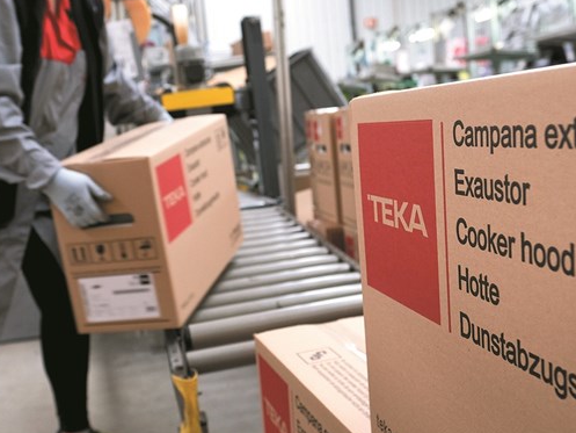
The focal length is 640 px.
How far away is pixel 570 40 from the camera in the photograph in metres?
5.16

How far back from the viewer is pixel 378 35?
8.71m

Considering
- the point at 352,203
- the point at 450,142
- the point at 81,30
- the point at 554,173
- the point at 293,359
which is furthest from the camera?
the point at 352,203

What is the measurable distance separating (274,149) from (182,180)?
1247mm

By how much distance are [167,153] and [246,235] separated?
34.6 inches

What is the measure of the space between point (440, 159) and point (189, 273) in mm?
1030

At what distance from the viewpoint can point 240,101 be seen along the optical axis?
2904 mm

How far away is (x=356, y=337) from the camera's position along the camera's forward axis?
1060mm

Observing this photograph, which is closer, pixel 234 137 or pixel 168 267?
pixel 168 267

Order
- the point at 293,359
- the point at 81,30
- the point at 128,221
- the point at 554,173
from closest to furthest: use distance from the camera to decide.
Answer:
1. the point at 554,173
2. the point at 293,359
3. the point at 128,221
4. the point at 81,30

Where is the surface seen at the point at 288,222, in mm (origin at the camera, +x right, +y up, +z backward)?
(-2, -22, -2434)

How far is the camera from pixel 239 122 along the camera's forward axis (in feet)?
12.7

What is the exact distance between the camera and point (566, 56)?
5.63 metres

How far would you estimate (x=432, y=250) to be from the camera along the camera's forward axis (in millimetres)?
579

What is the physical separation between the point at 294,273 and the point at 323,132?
57cm

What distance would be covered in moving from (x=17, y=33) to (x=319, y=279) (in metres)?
0.92

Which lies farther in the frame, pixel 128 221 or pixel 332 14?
pixel 332 14

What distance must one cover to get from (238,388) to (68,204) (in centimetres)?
136

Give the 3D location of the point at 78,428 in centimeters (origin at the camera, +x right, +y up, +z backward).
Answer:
(-57, -58, -173)

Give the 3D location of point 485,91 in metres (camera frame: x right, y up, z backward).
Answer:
(0.14, 0.09, -0.48)

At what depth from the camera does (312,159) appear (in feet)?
7.50

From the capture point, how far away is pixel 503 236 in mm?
481

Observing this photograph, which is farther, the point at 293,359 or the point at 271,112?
the point at 271,112
